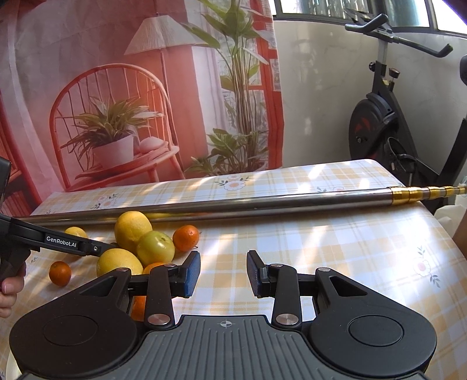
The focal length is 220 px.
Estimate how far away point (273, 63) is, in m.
0.758
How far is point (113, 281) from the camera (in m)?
0.085
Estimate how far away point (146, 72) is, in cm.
56.2
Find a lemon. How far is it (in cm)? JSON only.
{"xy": [112, 259], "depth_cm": 20.9}
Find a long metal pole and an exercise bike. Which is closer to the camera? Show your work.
Long metal pole: pixel (294, 203), depth ≈ 29.0 cm
Exercise bike: pixel (380, 136), depth ≈ 78.7 cm
Comparison: 29.0 < 78.7
Closer: long metal pole
